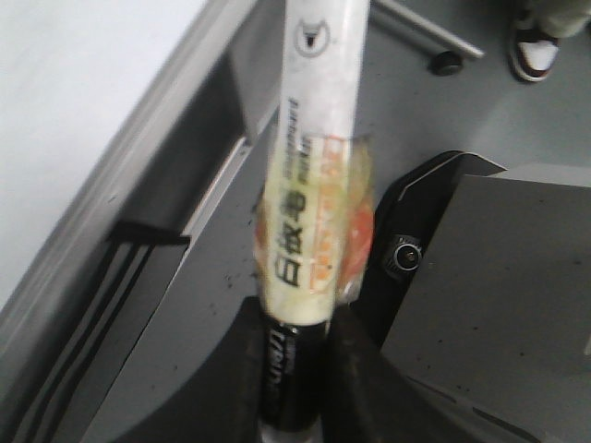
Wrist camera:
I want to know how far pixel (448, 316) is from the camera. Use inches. Around 27 inches.
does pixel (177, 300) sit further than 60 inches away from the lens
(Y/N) N.
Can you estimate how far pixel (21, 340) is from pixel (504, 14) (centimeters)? Around 118 centimeters.
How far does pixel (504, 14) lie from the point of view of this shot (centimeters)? Around 107 centimeters.
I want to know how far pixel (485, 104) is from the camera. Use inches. Around 42 inches.
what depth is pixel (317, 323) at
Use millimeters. Around 100 millimeters.
